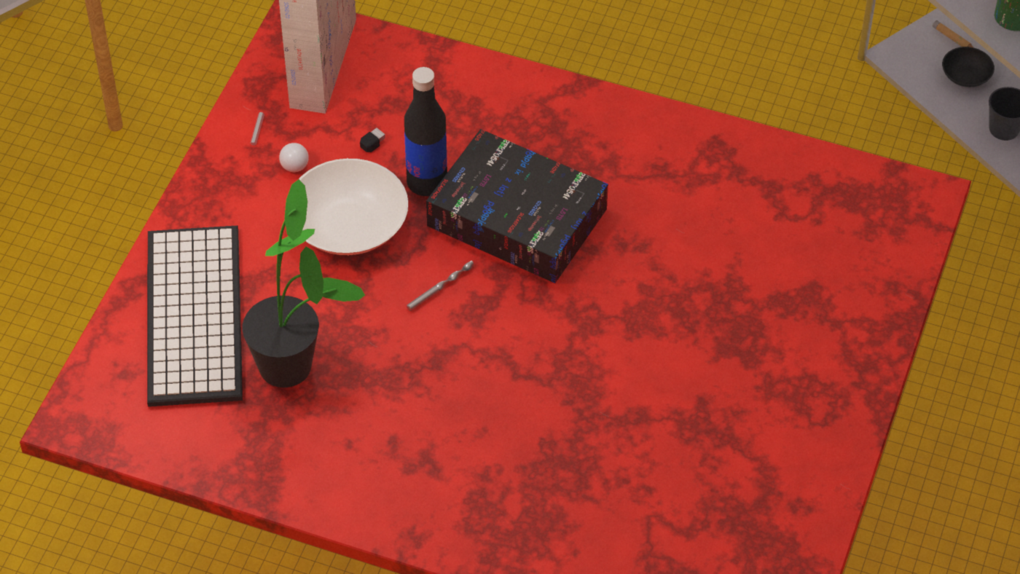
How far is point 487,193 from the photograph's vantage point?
3651 mm

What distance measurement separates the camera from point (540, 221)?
362.0 centimetres

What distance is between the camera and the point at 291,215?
10.799 feet

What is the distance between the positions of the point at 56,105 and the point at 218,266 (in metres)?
1.506

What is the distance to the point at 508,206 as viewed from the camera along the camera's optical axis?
3636 mm

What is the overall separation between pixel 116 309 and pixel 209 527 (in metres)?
0.919

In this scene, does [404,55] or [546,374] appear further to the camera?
[404,55]

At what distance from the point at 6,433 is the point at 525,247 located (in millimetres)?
1359

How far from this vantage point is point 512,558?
11.003 ft

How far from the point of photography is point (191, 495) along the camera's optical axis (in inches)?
134.31

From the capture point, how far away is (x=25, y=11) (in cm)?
517.0

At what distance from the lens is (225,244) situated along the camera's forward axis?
11.967 ft

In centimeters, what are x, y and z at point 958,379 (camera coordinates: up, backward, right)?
(-16.7, -462.6, 81.4)

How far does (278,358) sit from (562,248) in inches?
17.42

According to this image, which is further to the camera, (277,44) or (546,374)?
(277,44)

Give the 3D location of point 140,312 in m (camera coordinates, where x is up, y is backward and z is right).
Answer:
(-0.036, -3.595, -0.521)

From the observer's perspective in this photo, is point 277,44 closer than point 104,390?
No
